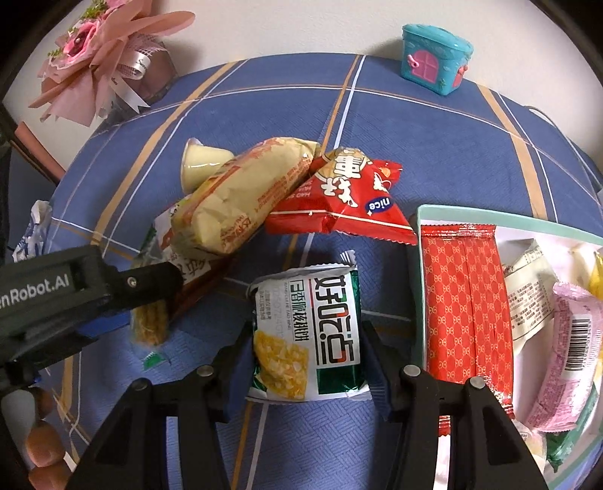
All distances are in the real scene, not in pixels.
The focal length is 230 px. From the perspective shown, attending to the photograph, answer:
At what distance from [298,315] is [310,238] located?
0.06 metres

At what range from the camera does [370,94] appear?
0.19m

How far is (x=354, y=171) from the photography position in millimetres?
104

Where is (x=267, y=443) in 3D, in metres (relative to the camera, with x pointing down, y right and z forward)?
(0.103, -0.022, 0.104)

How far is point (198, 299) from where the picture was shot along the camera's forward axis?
0.456 ft

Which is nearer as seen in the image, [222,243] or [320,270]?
[222,243]

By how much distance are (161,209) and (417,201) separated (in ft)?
0.68

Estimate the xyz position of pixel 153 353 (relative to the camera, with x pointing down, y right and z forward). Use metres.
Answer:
(0.062, -0.107, 0.129)

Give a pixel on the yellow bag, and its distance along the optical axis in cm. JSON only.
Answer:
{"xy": [241, 200], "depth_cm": 9.5}

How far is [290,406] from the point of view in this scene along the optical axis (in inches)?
4.39

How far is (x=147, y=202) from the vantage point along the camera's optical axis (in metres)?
0.18

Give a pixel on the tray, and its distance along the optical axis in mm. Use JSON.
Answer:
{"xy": [501, 221], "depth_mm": 106}

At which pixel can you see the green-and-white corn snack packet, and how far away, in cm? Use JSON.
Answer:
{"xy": [309, 332], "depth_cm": 9.9}

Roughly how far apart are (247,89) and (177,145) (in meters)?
0.11

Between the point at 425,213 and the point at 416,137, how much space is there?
4.09 inches

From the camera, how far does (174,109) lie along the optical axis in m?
0.24

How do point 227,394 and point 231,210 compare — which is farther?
point 231,210

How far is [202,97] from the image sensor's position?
23.9cm

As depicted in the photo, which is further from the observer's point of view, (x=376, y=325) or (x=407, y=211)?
(x=407, y=211)

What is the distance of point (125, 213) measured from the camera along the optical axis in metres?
0.18
